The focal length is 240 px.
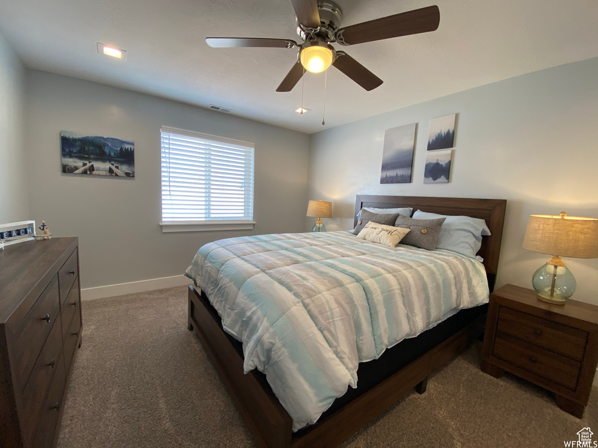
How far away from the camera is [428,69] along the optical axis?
2.09 meters

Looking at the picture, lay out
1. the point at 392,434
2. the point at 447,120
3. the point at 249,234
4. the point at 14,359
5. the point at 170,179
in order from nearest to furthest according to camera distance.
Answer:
the point at 14,359, the point at 392,434, the point at 447,120, the point at 170,179, the point at 249,234

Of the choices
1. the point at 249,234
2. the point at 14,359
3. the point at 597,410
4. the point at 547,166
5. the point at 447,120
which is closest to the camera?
the point at 14,359

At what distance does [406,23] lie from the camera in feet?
4.05

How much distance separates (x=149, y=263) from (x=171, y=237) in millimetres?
419

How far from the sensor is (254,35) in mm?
1787

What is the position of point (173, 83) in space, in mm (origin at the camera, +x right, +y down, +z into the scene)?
(-1334, -1492, 2553)

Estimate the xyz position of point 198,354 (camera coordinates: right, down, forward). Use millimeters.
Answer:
(-805, 1048, 1930)

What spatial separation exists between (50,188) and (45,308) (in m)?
2.21

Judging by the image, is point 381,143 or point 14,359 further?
point 381,143

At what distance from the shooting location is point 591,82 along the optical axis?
181 centimetres

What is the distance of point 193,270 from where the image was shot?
6.68ft

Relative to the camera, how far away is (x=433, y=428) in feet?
4.53

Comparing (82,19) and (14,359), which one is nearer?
(14,359)

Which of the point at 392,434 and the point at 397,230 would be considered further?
the point at 397,230

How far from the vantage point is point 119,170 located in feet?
9.18

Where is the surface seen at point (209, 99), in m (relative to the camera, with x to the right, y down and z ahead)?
(-1.09, -1.52, 2.95)

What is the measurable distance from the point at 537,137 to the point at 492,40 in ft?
3.12

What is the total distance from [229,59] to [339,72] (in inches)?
38.1

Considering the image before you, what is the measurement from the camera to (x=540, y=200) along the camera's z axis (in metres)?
2.06

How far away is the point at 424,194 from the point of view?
2861 millimetres

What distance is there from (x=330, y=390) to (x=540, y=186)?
2427 millimetres

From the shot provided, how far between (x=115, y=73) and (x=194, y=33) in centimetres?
121
